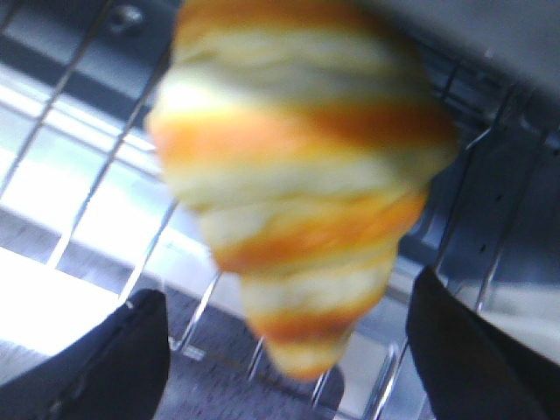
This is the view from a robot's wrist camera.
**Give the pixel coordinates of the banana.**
I can't spot any banana.

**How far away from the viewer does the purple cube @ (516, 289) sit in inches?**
I'd need a view that shows the purple cube, and this one doesn't.

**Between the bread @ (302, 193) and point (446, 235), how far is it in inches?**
4.9 in

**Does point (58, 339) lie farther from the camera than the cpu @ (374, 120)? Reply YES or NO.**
I don't see any cpu in this image.

